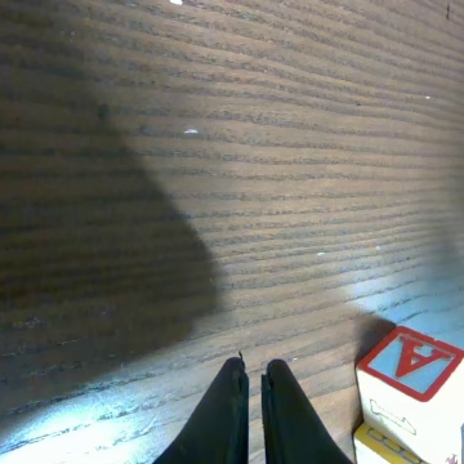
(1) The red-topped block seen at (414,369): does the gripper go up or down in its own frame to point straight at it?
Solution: It's down.
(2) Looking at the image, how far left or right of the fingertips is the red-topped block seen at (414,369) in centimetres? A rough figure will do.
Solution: Approximately 6 centimeters to the right.
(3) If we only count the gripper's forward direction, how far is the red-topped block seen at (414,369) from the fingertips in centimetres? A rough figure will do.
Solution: Approx. 4 centimeters.
